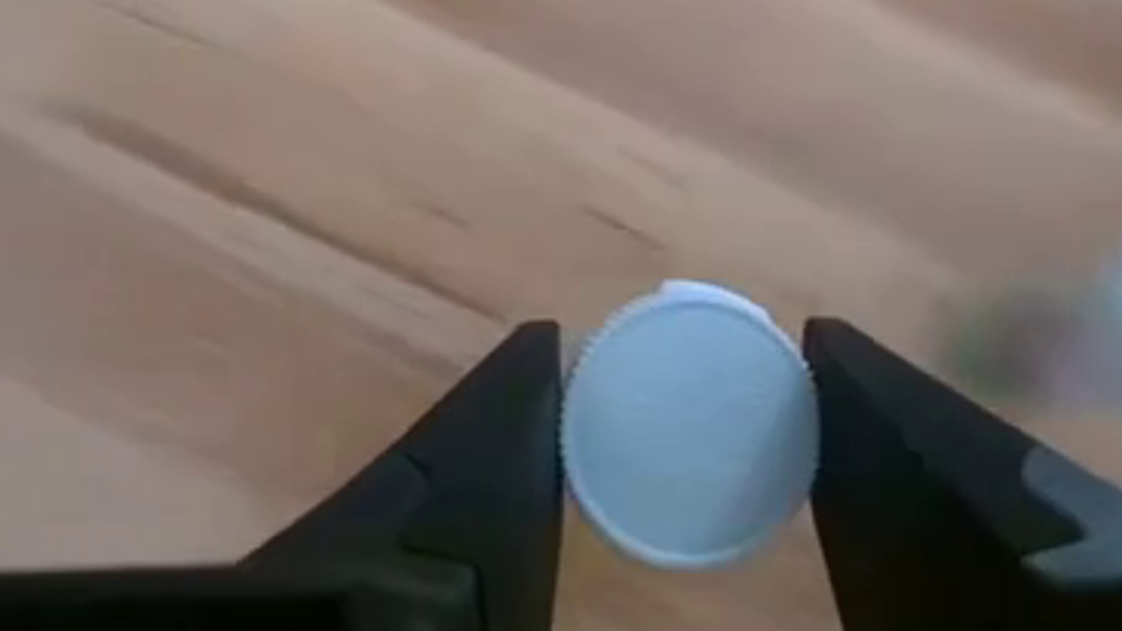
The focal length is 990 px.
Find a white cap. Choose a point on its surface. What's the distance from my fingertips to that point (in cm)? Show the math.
Where the fingertips would meet: at (699, 361), depth ≈ 10.9 cm
White cap: at (691, 402), depth ≈ 9.2 cm
Forward = object depth − fingertip depth = 9.2 − 10.9 = -1.7 cm
Right of the fingertips ≈ -0.2 cm
Down from the fingertips ≈ 0.1 cm
Distance = √(forward² + right² + down²) = √((-1.7)² + (-0.2)² + 0.1²) = 1.7 cm
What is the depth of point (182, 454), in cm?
17.3
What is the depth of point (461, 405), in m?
0.083
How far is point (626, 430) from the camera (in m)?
0.091
